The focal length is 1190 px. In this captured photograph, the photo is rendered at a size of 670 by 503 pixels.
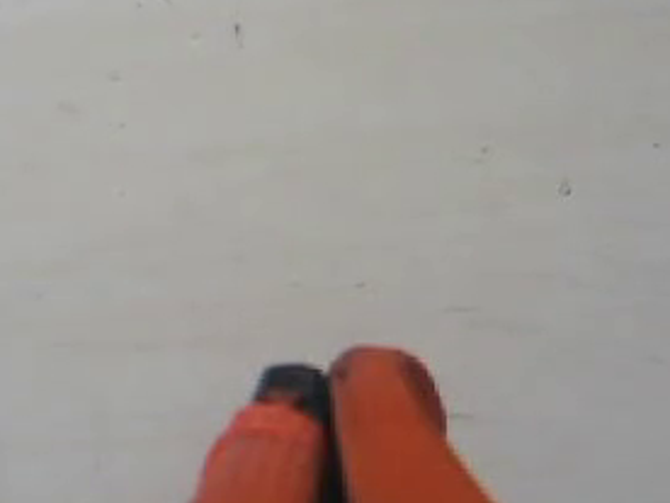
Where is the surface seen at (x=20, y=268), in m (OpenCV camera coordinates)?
(-0.110, 0.006, 0.420)

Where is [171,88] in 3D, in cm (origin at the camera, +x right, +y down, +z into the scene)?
(-6.8, -6.8, 49.3)

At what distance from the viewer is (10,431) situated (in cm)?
36.4

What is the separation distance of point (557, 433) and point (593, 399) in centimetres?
1.5

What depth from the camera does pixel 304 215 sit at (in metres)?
0.419

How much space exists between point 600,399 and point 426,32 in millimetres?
207

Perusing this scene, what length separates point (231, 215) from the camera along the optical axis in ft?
1.394

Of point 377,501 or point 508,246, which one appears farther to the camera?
point 508,246

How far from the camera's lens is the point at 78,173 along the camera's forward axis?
0.457 metres

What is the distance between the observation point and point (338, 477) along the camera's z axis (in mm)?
103

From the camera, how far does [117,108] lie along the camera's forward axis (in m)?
0.488

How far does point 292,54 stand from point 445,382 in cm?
19.7

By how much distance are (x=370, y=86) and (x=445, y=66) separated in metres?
0.031

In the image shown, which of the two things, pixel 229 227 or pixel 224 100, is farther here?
pixel 224 100

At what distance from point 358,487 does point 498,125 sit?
1.170 ft

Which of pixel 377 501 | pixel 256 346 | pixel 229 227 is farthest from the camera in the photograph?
pixel 229 227

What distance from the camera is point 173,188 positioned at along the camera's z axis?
1.450 ft

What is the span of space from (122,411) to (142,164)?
12.4 centimetres

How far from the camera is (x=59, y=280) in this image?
412 mm

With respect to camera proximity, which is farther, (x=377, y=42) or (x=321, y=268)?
(x=377, y=42)

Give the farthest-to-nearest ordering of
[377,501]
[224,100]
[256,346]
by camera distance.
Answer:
[224,100]
[256,346]
[377,501]

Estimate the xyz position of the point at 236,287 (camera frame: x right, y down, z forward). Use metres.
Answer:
(-0.032, 0.012, 0.397)

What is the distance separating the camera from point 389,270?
15.42 inches
